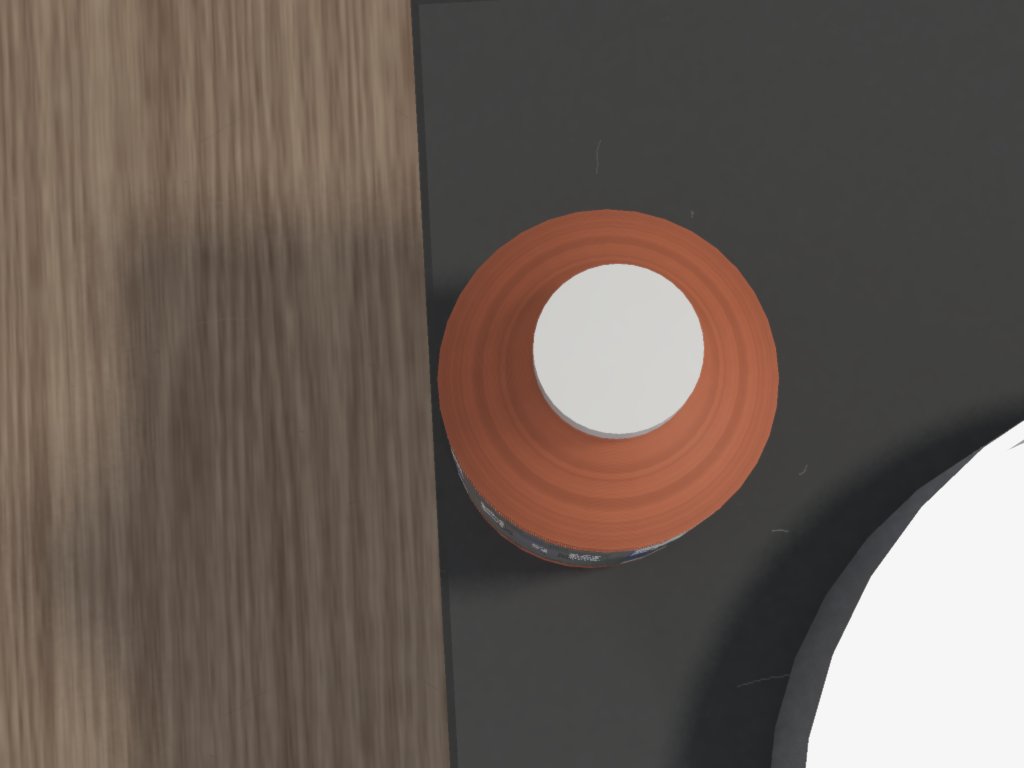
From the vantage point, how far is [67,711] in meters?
1.49

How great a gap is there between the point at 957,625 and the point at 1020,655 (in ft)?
0.05

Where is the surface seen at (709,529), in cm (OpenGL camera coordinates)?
(4.7, -3.5, -73.5)

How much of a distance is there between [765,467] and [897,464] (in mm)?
32

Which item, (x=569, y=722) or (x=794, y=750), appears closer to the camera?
(x=794, y=750)

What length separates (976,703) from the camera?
2.382 feet

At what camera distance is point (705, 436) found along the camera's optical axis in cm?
57.7

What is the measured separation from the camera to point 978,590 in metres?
0.73

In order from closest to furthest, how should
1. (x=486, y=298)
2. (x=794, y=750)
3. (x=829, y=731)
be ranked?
(x=486, y=298), (x=794, y=750), (x=829, y=731)

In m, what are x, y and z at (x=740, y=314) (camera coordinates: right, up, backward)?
(0.044, 0.013, -0.590)

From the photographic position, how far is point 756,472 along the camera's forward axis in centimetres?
73.6

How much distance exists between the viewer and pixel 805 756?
0.62 m

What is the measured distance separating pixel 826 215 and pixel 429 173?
0.10 m

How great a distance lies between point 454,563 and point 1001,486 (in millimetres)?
131

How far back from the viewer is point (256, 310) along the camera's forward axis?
4.943 feet

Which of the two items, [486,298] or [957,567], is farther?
[957,567]

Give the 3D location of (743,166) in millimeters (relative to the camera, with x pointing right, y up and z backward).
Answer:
(56, 53, -742)

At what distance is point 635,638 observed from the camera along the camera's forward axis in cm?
73.2

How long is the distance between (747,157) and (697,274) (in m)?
0.16

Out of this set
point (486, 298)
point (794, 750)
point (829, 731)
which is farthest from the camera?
point (829, 731)

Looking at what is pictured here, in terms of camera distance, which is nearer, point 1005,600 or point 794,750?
point 794,750

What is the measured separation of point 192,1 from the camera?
1520mm

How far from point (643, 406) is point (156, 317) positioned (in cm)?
98.8
